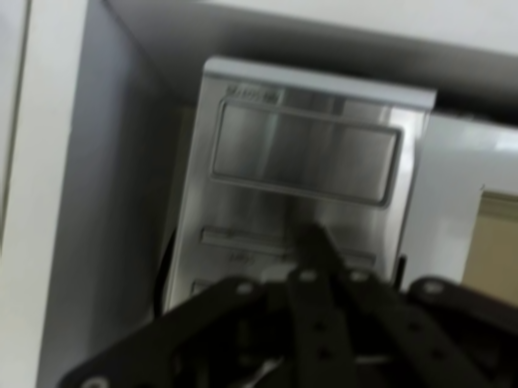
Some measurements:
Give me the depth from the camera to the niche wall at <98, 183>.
About 8.0 in.
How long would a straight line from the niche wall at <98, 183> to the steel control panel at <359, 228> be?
About 4.7 in.
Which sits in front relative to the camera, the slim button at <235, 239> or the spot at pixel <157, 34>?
The slim button at <235, 239>.
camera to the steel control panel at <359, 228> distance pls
About 6.8 in.
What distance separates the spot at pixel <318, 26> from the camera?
About 6.1 in.
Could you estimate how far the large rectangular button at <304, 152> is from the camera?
About 6.6 in.
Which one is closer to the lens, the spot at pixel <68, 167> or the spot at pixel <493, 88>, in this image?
The spot at pixel <68, 167>.
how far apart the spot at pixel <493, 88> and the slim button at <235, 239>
About 5.2 in.
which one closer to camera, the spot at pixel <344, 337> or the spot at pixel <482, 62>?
The spot at pixel <344, 337>.
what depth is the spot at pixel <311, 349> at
About 3.5 in.
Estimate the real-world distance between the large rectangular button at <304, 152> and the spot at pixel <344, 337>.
About 3.4 in.
